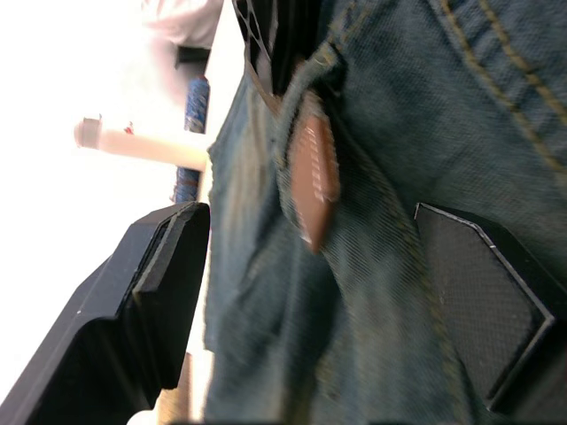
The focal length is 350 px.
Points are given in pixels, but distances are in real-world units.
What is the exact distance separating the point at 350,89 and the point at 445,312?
0.079 m

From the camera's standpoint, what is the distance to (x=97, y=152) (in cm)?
74.9

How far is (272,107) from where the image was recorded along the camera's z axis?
17.4cm

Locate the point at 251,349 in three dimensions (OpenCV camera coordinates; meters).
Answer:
(-0.020, 0.086, 0.217)

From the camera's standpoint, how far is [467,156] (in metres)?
0.091

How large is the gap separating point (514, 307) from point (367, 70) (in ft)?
0.274

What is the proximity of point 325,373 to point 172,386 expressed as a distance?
0.103m

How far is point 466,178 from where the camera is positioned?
9.3 centimetres

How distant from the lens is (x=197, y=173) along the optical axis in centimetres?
67.0

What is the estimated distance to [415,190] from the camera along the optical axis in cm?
10.7

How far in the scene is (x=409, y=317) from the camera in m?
0.099

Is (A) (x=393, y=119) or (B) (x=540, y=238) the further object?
(A) (x=393, y=119)

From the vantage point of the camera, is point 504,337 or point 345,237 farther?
point 345,237

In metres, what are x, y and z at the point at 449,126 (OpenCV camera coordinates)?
(0.045, -0.023, 0.094)

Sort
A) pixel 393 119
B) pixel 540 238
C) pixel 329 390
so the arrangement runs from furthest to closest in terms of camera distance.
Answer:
pixel 329 390, pixel 393 119, pixel 540 238

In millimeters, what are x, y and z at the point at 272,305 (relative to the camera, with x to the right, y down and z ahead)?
(-6, 57, 212)

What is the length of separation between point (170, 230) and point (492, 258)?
2.56 inches

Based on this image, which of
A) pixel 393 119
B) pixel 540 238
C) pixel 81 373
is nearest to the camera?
pixel 81 373

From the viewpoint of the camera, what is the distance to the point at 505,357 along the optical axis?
0.208 feet

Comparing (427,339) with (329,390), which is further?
(329,390)

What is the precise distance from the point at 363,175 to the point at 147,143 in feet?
1.812

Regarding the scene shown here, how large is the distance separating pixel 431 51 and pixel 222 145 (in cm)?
40.0

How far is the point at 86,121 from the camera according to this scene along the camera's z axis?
558 millimetres
